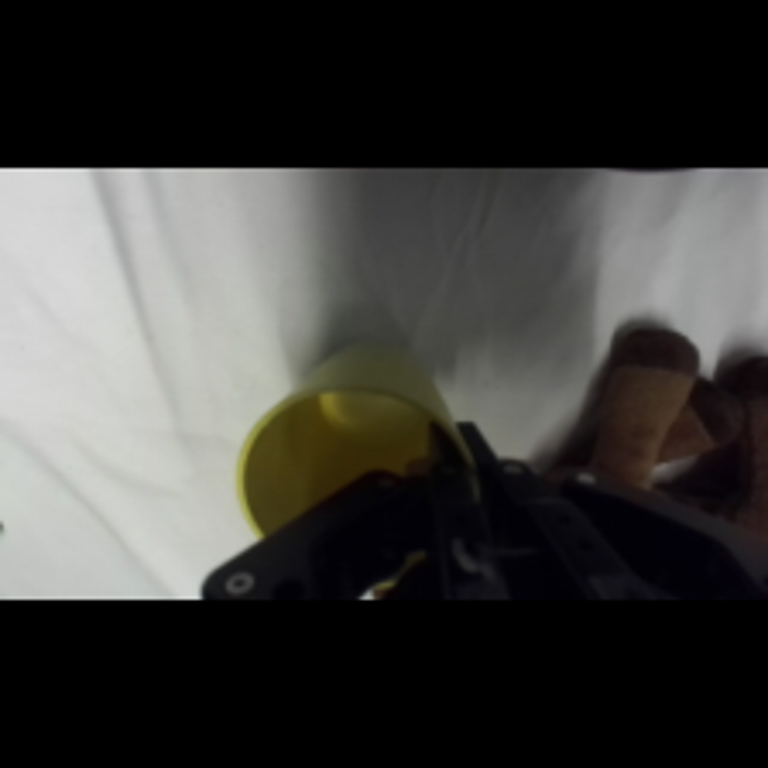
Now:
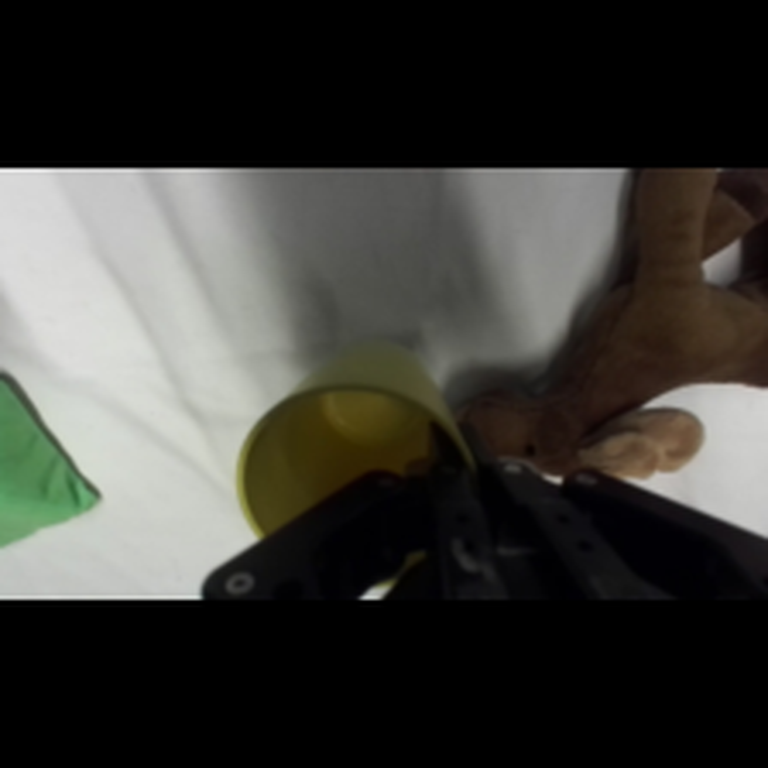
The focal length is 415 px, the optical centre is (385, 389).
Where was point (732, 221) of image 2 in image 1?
[692, 439]
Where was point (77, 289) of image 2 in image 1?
[12, 329]
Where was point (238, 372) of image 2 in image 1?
[168, 446]
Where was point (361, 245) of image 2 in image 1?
[321, 359]
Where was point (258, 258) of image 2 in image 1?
[212, 346]
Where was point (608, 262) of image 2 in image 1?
[567, 433]
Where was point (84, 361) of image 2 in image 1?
[5, 399]
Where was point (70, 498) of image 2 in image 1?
out of view
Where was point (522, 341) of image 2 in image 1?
hidden
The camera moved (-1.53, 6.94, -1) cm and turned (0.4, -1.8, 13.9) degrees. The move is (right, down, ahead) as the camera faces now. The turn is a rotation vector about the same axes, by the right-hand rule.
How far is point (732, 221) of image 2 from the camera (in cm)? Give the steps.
Match in image 1: (692, 439)
Lens distortion: small
Without the rotation = (692, 439) rotated by (-0.4, 1.8, -13.9) degrees = (716, 364)
Disparity in y = 364 - 221 = 143 px
Pixels from centre = 364 - 389 = -25 px
Depth = (focal length * move down - pixels from centre * move ahead) / disparity = (415 * 6.94 - (-25) * (-1)) / 143 = (2880.1 - 25) / 143 = 2855.1 / 143 = 20.0 cm
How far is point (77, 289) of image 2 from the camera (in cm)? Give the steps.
Match in image 1: (12, 329)
Lens distortion: small
Without the rotation = (12, 329) rotated by (-0.4, 1.8, -13.9) degrees = (32, 421)
Disparity in y = 421 - 289 = 132 px
Pixels from centre = 421 - 389 = 32 px
Depth = (focal length * move down - pixels from centre * move ahead) / disparity = (415 * 6.94 - 32 * (-1)) / 132 = (2880.1 - (-32)) / 132 = 2912.1 / 132 = 22.1 cm
